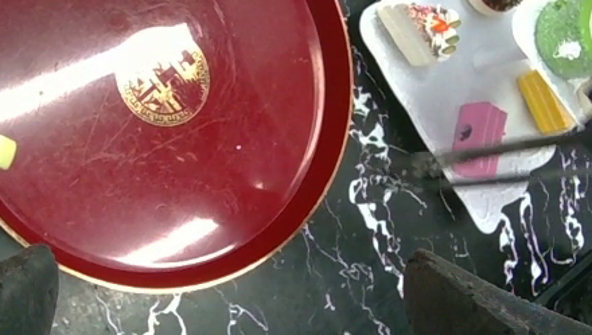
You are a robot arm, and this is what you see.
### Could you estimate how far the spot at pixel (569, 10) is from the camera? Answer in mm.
roughly 414 millimeters

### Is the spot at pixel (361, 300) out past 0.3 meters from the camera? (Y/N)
Y

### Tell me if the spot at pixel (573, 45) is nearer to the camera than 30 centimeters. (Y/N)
N

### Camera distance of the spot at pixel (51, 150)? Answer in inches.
roughly 14.6 inches

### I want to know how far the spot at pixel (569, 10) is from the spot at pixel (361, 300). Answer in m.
roughly 0.277 meters

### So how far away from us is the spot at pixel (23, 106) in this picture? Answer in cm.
roughly 36.1 centimeters

